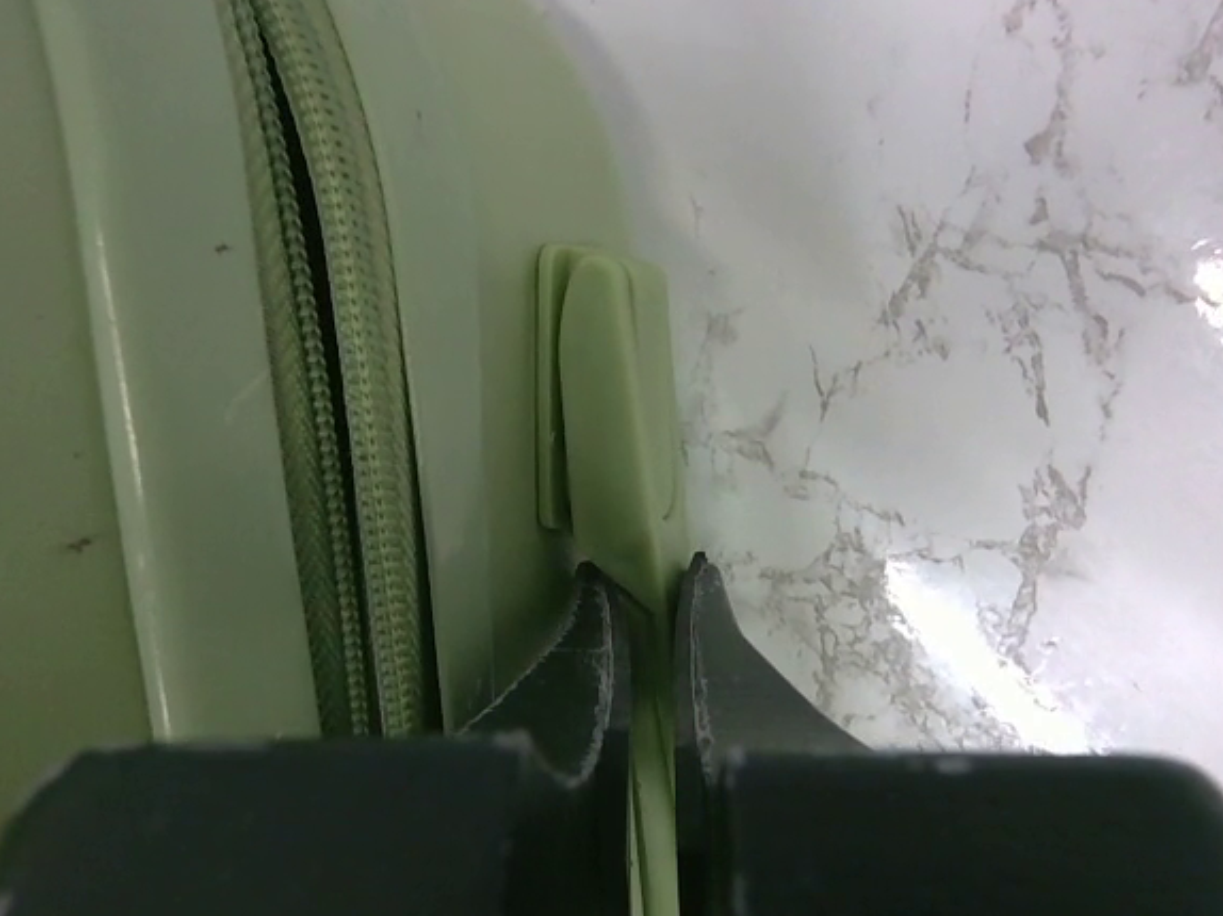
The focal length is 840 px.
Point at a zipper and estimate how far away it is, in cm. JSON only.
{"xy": [346, 382], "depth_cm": 10.3}
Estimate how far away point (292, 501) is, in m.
0.101
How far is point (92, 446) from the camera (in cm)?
8.4
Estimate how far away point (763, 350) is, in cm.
19.5
